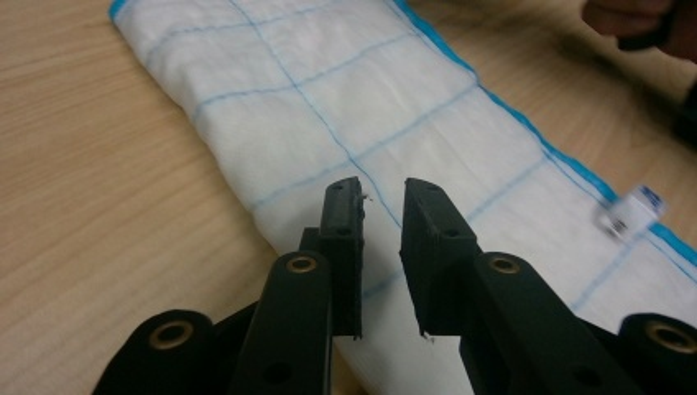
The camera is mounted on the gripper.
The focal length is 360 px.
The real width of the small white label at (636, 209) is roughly 0.7 inches.
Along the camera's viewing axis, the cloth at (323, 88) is 6.9 inches out.
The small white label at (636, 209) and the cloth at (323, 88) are 5.9 inches apart.
